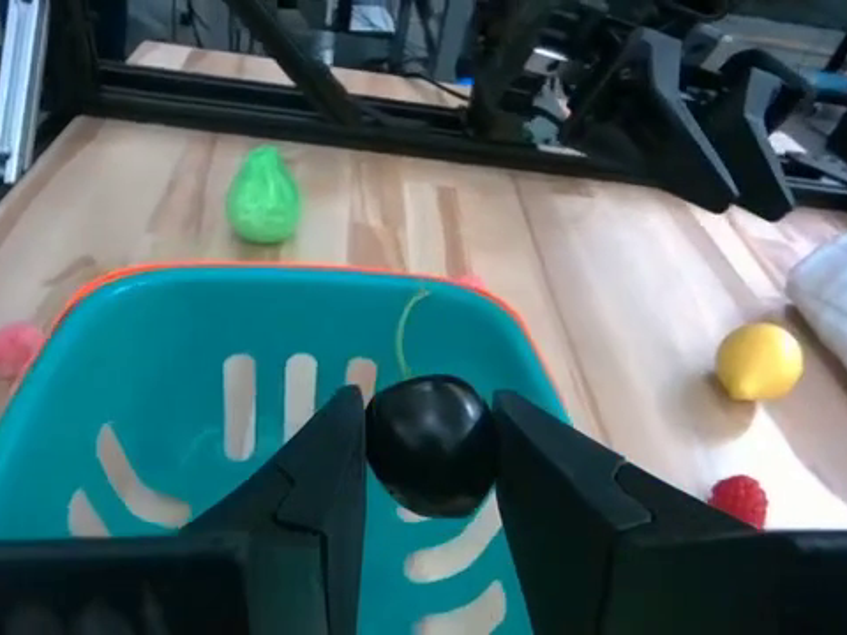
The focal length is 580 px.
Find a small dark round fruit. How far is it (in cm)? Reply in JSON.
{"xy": [427, 440], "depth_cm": 9.6}
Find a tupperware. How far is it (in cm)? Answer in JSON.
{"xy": [216, 440], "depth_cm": 26.2}
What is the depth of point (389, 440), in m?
0.099
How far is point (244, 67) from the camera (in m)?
0.581
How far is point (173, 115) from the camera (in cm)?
48.2
